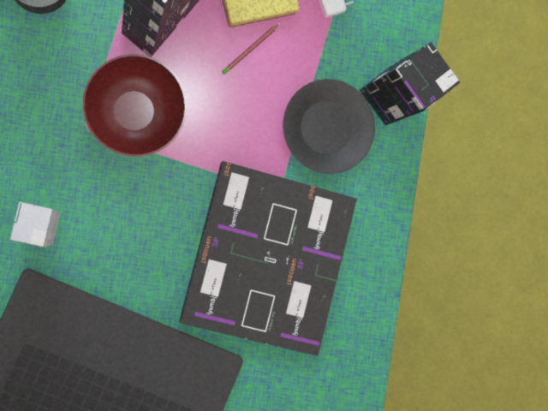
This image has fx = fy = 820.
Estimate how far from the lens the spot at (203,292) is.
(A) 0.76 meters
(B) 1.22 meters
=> B
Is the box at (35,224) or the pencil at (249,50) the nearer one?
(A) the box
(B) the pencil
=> A
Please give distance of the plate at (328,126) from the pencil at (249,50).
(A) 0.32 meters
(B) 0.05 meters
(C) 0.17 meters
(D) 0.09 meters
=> C
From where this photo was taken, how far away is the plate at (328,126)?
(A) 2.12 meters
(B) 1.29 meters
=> B
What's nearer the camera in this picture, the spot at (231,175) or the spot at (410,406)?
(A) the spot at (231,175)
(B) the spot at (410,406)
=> A
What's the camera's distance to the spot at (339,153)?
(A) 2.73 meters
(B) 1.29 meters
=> B
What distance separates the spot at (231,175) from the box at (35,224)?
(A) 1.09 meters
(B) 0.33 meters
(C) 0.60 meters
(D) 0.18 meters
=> B
